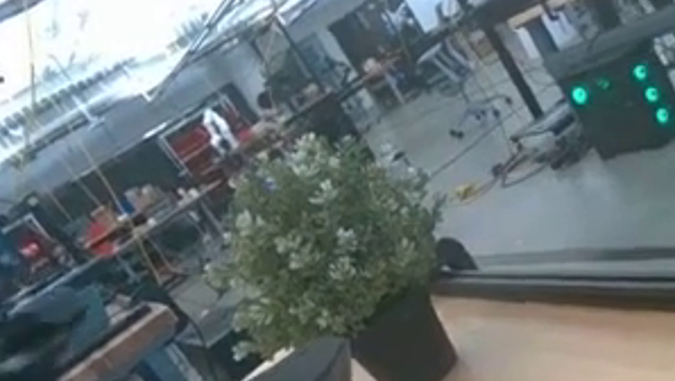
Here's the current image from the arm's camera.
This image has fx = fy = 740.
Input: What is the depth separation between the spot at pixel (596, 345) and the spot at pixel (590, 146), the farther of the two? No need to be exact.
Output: Approximately 2.6 m.
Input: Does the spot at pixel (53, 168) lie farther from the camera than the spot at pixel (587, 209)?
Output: Yep.
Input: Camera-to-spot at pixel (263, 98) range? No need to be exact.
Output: Approximately 3.7 m.
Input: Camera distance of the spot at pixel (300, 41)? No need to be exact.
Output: Approximately 3.7 m.
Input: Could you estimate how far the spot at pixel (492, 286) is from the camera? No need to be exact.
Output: Approximately 0.7 m.
